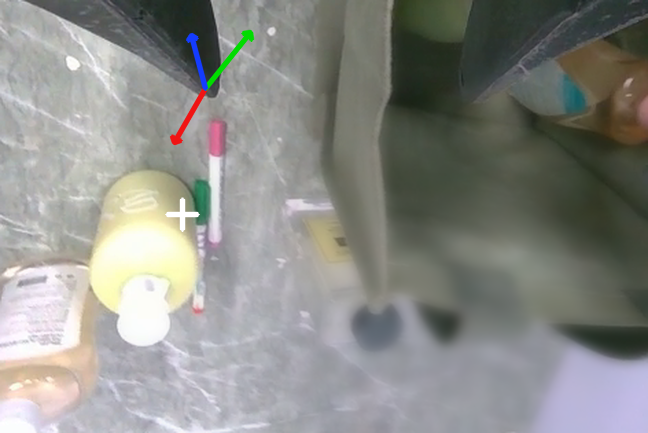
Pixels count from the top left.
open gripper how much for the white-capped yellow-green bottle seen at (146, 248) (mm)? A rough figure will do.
about 72 millimetres
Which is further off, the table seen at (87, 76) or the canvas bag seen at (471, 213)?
the table
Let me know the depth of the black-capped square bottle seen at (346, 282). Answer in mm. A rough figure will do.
about 396 millimetres
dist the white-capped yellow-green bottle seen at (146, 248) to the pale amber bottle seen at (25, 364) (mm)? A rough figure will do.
about 109 millimetres
